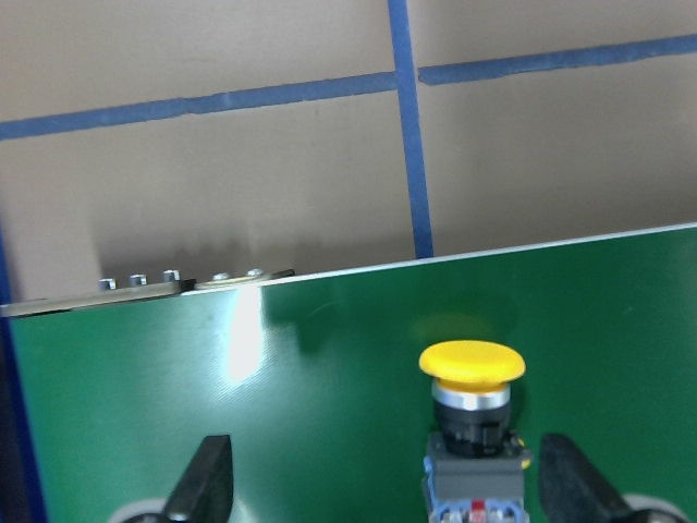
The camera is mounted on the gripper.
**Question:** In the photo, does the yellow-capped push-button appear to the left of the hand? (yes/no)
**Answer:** No.

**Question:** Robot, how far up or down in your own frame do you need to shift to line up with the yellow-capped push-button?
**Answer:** 1.4 centimetres up.

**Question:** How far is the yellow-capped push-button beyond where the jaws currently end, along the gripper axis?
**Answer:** 3.8 centimetres.

